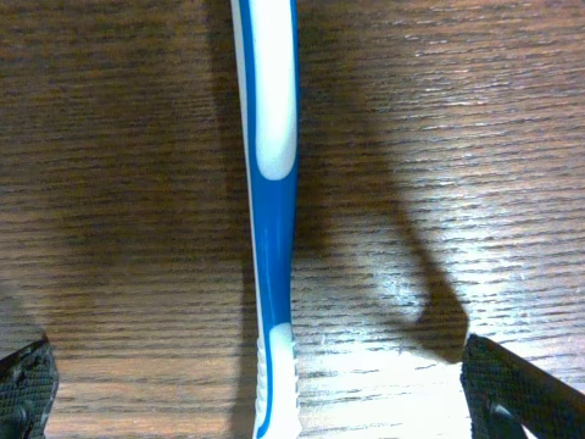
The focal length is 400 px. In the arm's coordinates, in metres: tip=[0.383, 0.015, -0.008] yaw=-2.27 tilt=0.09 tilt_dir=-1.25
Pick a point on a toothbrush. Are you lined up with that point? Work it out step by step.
Toothbrush: at (263, 17)
Spot straight below the gripper: (243, 353)
Gap right in the image ~ 0.003 m
Gap up in the image ~ 0.074 m
Image right, in the arm's axes = (cos(yaw), sin(yaw)) = (cos(-2.27), sin(-2.27)) = (-0.644, -0.765)
Image up, in the arm's axes = (-sin(yaw), cos(yaw)) = (0.765, -0.644)
Move = gap right * image right + gap up * image up = 0.003 * (-0.644, -0.765) + 0.074 * (0.765, -0.644) = (0.055, -0.050) m
Goal = tip + move = (0.383, 0.015) + (0.055, -0.050) = (0.438, -0.035) m
Length of the move = sqrt(0.055**2 + (-0.050)**2) = 0.074 m
Lined up (within 0.02 m)? 0.074 >= 0.02, so no
